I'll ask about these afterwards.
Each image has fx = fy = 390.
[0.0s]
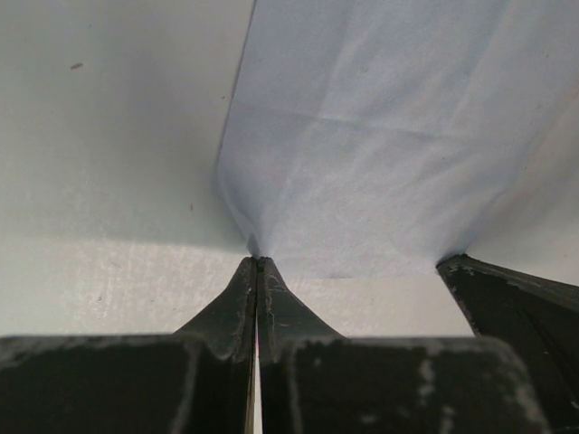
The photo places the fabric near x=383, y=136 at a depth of 14.8 cm.
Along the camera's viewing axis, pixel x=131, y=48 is 10.1 cm out.
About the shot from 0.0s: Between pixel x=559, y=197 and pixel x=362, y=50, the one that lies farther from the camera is pixel x=559, y=197.
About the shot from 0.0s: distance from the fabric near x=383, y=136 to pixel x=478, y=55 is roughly 4.3 cm
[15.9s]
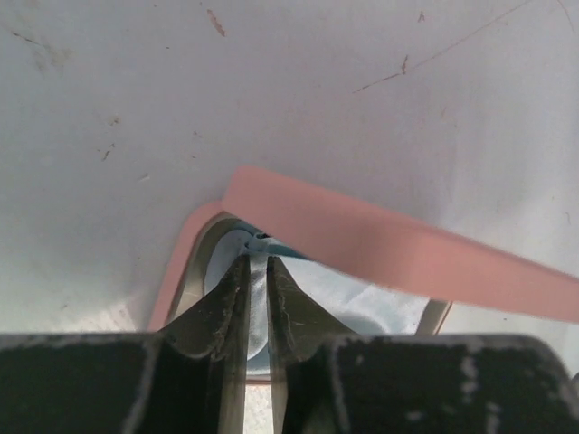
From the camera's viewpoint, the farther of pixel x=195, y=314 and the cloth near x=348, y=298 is the cloth near x=348, y=298.
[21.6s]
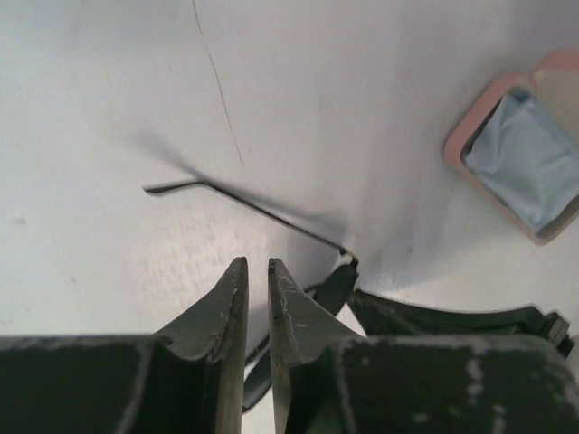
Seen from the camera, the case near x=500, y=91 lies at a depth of 25.6 cm.
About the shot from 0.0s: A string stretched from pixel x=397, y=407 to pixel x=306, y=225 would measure 13.1 cm.
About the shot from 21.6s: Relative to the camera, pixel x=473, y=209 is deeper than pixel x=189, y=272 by 6.7 cm.
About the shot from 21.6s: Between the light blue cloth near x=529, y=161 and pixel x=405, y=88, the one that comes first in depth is pixel x=405, y=88.
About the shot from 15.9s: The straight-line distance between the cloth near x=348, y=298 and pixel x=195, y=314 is 11.1 cm.
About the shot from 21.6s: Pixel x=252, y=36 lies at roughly 19.4 cm from the camera.
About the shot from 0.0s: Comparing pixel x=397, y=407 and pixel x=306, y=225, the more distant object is pixel x=306, y=225.
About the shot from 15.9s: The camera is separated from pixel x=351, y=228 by 7.4 cm.
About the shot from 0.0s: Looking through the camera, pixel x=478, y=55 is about 14.4 cm away.
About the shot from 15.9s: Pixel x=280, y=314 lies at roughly 9.1 cm from the camera.
